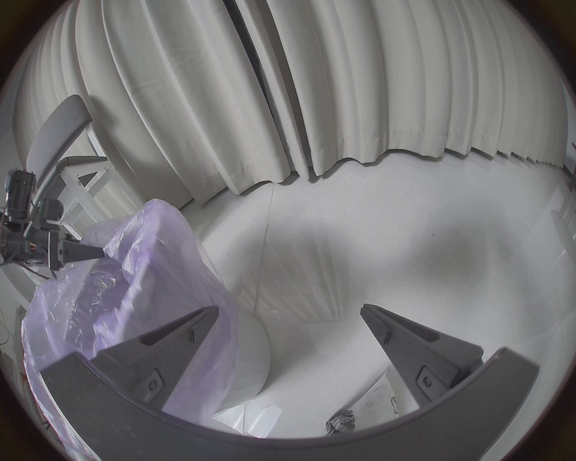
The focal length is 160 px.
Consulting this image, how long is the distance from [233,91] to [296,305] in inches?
22.83

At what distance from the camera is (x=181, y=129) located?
437mm

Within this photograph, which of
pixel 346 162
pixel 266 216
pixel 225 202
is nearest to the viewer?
pixel 266 216

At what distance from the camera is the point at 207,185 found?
604 mm

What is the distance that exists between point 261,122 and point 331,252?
399mm

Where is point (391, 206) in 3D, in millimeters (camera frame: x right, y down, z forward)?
(266, -63, 351)

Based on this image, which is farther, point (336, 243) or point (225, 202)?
point (225, 202)

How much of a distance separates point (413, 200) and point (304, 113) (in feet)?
1.22

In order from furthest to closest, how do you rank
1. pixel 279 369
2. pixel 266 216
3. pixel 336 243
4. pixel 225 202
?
pixel 225 202 > pixel 266 216 > pixel 336 243 > pixel 279 369

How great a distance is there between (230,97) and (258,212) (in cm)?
37.6

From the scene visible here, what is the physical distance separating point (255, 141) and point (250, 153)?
0.06 meters

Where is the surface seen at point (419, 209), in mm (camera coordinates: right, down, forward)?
(330, -53, 315)

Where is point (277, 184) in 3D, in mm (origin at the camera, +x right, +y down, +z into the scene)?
(-40, -175, 577)

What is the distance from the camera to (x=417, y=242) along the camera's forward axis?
0.879 feet

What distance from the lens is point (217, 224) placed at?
0.52m

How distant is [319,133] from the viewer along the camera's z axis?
1.311 feet

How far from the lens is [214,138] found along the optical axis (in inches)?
16.68

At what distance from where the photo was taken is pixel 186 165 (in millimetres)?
513

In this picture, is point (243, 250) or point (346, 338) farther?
point (243, 250)

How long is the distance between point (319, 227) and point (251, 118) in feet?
1.22

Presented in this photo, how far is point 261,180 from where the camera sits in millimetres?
578

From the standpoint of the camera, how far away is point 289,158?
50.5 centimetres

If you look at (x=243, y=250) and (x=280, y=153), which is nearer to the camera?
(x=243, y=250)
